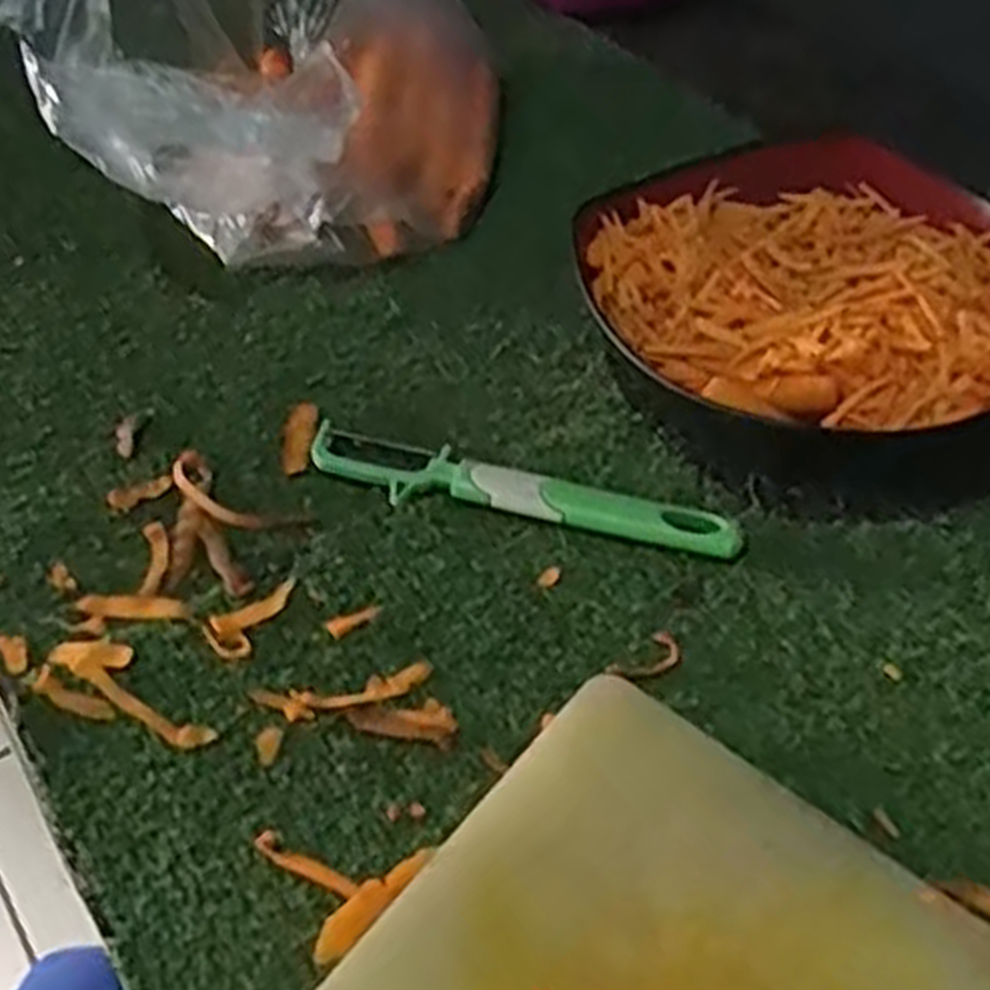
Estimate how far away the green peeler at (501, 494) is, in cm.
47.5
